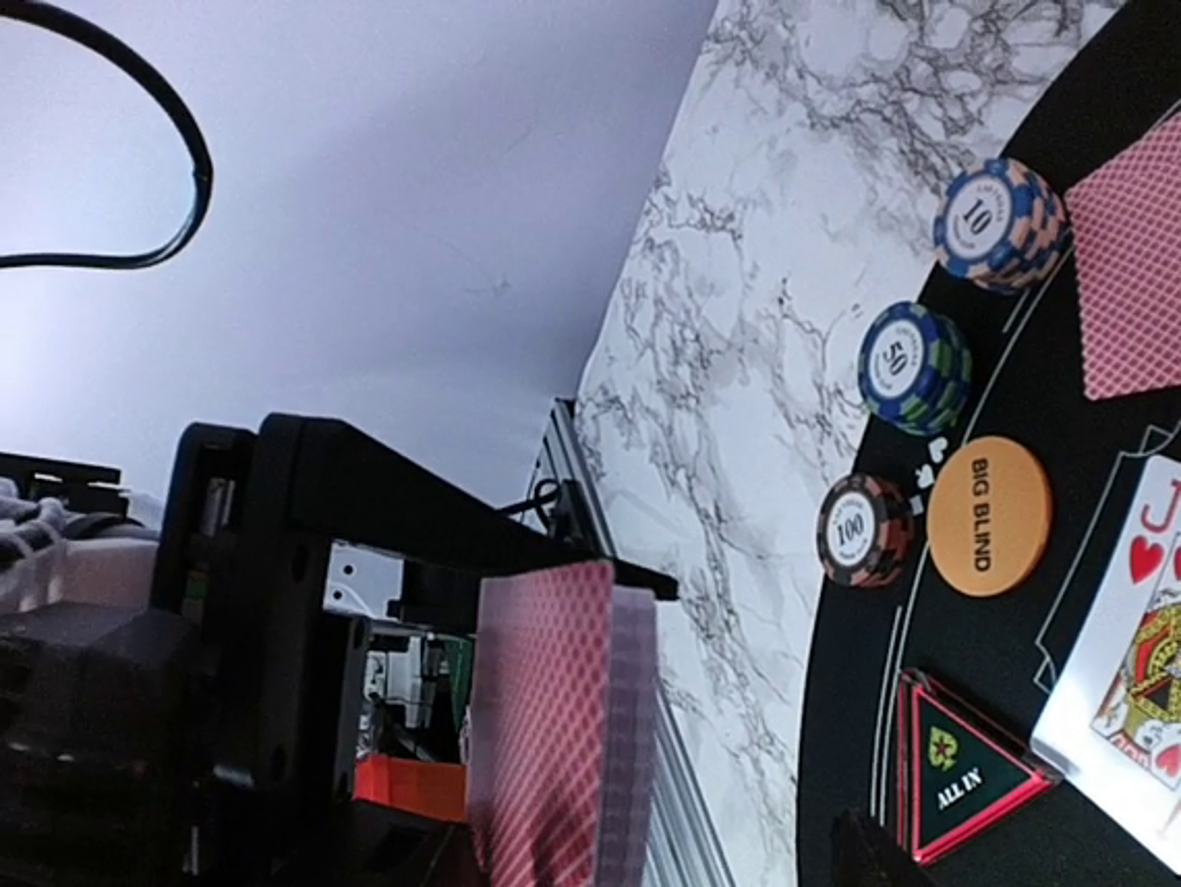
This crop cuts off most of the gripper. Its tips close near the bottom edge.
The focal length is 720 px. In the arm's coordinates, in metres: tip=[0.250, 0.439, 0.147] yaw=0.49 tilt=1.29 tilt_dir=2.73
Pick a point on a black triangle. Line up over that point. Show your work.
Black triangle: pixel (964, 776)
Spot straight below the gripper: (653, 855)
Offset right in the picture ≈ -0.052 m, after correcting for the viewing angle (in raw pixels, the point is right of the landing spot)
Offset up in the picture ≈ 0.006 m
Picture right, in the arm's axes = (cos(yaw), sin(yaw)) = (cos(0.49), sin(0.49)) = (0.882, 0.471)
Picture up, in the arm's axes = (-sin(yaw), cos(yaw)) = (-0.471, 0.882)
Move = offset right * picture right + offset up * picture up = -0.052 * (0.882, 0.471) + 0.006 * (-0.471, 0.882) = (-0.049, -0.019) m
New position = tip + move = (0.250, 0.439) + (-0.049, -0.019) = (0.201, 0.420) m
Distance to move = sqrt((-0.049)^2 + (-0.019)^2) = 0.053 m
Lined up before the move (within 0.02 m)? 0.053 >= 0.02, so no
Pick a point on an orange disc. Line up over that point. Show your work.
Orange disc: pixel (987, 517)
Spot straight below the gripper: (653, 855)
Offset right in the picture ≈ -0.029 m, after correcting for the viewing angle (in raw pixels, the point is right of the landing spot)
Offset up in the picture ≈ 0.081 m
Picture right, in the arm's axes = (cos(yaw), sin(yaw)) = (cos(0.49), sin(0.49)) = (0.882, 0.471)
Picture up, in the arm's axes = (-sin(yaw), cos(yaw)) = (-0.471, 0.882)
Move = offset right * picture right + offset up * picture up = -0.029 * (0.882, 0.471) + 0.081 * (-0.471, 0.882) = (-0.064, 0.058) m
New position = tip + move = (0.250, 0.439) + (-0.064, 0.058) = (0.186, 0.497) m
Distance to move = sqrt((-0.064)^2 + 0.058^2) = 0.086 m
Lined up before the move (within 0.02 m)? 0.086 >= 0.02, so no
